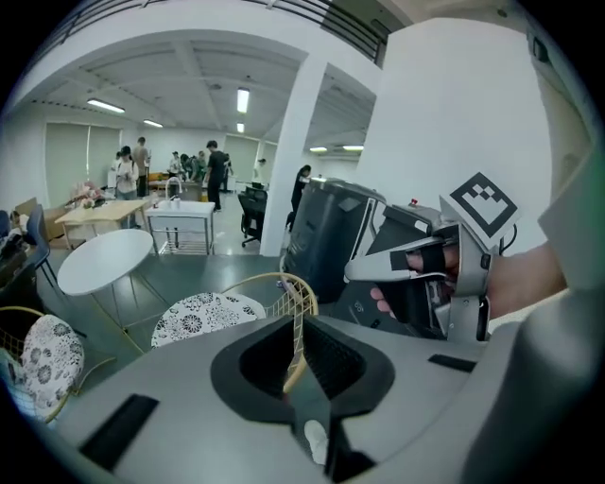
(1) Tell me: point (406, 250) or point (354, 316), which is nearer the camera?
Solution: point (406, 250)
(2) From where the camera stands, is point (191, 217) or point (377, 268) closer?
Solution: point (377, 268)
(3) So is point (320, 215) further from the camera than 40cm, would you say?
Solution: yes
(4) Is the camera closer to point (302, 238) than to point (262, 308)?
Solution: no
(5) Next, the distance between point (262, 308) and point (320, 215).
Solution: 68.5cm
